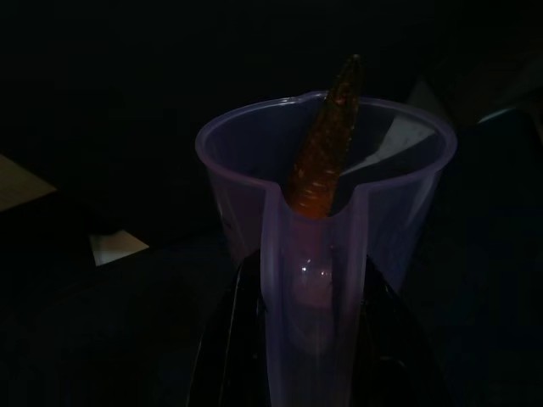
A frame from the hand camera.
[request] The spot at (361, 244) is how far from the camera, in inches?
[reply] 3.1
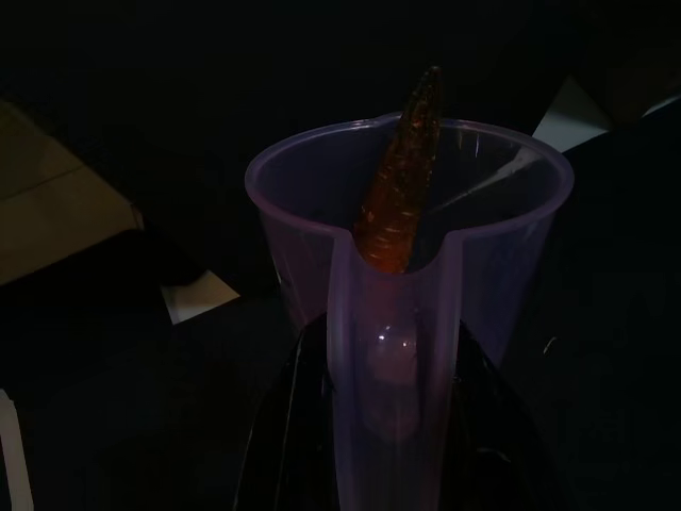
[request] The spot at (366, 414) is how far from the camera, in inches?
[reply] 3.4
